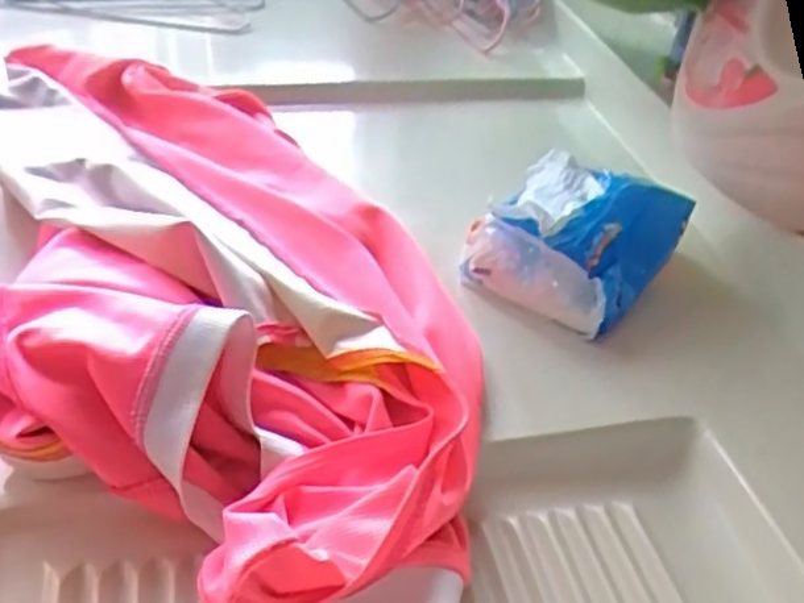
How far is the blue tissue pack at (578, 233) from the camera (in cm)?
50.9
